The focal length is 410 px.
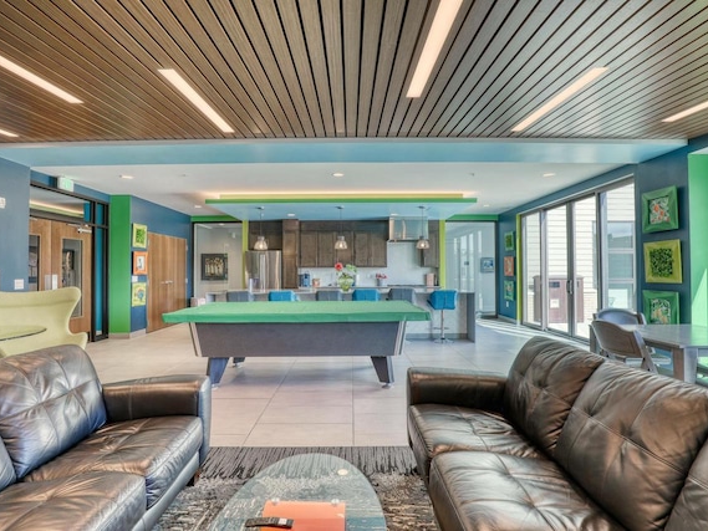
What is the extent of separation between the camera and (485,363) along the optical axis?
17.8ft

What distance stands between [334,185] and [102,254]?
4.44m

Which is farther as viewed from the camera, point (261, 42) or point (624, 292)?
point (624, 292)

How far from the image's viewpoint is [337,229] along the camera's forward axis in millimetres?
10118

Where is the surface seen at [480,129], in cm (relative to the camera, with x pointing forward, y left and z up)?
(418, -129, 138)

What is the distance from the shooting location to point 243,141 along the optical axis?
434 cm

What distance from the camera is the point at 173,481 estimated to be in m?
1.89

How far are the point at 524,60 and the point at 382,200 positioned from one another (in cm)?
529

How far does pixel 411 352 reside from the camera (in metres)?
6.14

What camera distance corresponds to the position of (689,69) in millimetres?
2941

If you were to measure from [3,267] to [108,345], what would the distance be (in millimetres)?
2583

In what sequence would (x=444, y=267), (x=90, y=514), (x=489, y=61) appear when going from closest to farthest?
(x=90, y=514)
(x=489, y=61)
(x=444, y=267)

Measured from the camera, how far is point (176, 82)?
301 centimetres

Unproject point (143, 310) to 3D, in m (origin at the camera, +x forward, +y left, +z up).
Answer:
(7.98, 4.19, -0.89)

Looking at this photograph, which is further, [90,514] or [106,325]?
[106,325]

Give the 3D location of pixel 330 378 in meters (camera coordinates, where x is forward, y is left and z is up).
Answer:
(4.73, 0.28, -1.32)

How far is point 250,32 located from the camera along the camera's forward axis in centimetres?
241

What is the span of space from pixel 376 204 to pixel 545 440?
6.58 meters

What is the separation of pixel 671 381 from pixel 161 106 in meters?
3.85

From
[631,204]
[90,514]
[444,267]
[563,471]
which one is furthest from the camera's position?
[444,267]

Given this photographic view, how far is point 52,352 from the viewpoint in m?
2.22

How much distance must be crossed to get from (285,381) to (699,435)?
391 centimetres

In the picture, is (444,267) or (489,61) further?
(444,267)
